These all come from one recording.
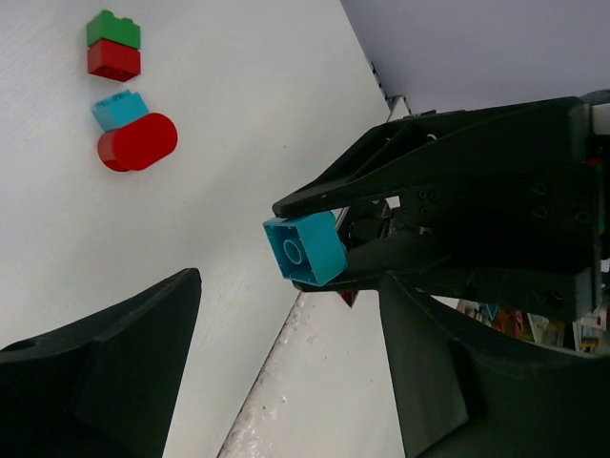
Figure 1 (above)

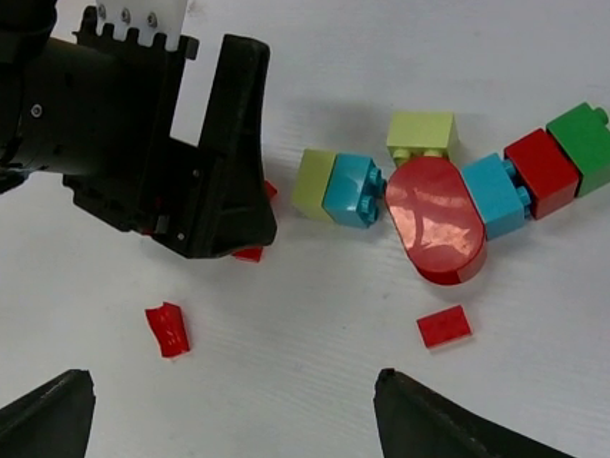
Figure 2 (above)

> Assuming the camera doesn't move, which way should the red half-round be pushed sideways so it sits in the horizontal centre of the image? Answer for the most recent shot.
Left.
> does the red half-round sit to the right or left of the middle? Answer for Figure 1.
Left.
